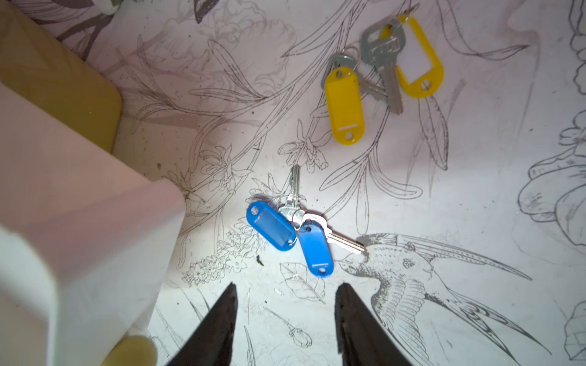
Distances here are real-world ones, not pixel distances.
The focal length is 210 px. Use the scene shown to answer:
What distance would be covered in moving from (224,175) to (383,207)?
0.443ft

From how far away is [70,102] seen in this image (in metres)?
0.16

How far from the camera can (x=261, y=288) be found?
202 mm

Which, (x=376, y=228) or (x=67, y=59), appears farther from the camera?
(x=67, y=59)

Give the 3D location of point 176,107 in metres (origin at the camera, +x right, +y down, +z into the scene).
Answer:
(-0.100, -0.060, 0.185)

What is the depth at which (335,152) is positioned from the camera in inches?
6.07

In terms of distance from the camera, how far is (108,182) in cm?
9.9

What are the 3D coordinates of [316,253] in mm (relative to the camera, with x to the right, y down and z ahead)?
(23, 57, 171)

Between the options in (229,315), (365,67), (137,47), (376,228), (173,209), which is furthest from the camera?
(137,47)

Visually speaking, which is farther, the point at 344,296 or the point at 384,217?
the point at 384,217

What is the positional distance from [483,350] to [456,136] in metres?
0.15

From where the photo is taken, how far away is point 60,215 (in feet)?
0.24

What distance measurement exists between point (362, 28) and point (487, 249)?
0.16 metres

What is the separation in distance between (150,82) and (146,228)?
0.498 ft

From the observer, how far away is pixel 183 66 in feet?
0.57

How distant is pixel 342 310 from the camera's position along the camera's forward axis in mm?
89

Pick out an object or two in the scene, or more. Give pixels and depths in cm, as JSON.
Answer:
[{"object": "tabletop", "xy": [475, 196], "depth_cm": 13.5}, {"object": "blue-tagged keys", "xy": [287, 232], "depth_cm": 17.3}, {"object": "yellow-tagged keys", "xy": [344, 101], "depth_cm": 14.1}]

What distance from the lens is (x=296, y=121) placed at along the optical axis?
0.16 metres
